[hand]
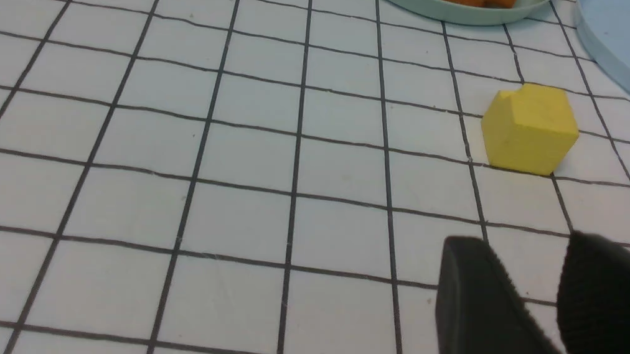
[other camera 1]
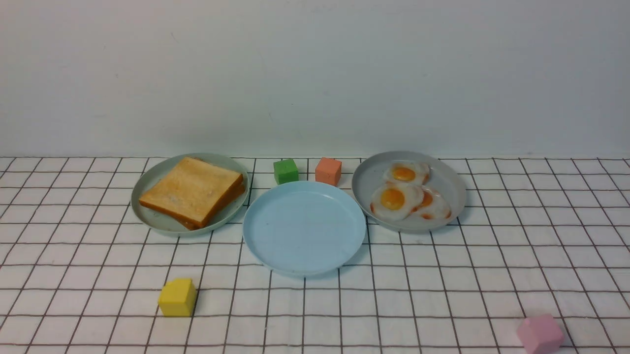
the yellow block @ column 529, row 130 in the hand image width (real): 5 centimeters
